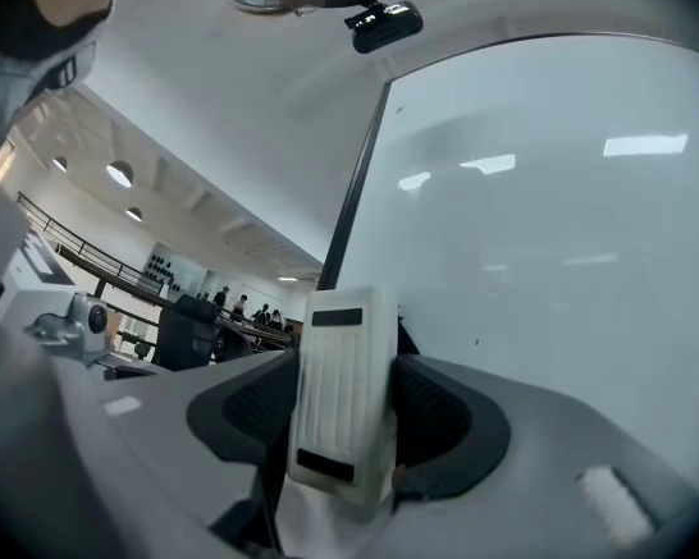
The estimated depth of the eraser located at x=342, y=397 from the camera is eighty-five millimetres.
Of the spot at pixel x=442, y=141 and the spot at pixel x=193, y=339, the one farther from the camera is the spot at pixel x=193, y=339.
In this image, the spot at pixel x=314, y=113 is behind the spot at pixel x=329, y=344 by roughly two thousand sixty millimetres.
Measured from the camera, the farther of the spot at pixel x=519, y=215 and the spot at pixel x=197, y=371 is the spot at pixel x=519, y=215.
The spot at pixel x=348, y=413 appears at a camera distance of eighty-one millimetres.
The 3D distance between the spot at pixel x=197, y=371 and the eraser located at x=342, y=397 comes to sixty-six millimetres.
